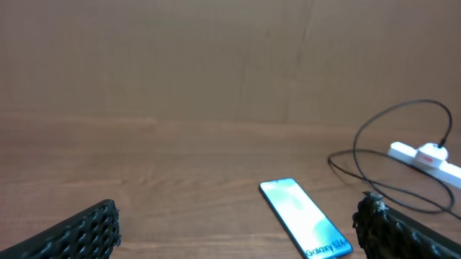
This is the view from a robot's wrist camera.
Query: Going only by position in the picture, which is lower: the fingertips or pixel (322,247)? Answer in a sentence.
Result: Pixel (322,247) is lower in the picture.
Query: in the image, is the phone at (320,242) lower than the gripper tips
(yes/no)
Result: Yes.
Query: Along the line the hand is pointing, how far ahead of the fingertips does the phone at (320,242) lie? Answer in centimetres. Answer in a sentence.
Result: For the fingertips to be even with the phone at (320,242), the arm must advance 15.3cm.
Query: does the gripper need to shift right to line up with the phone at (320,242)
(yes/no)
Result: Yes
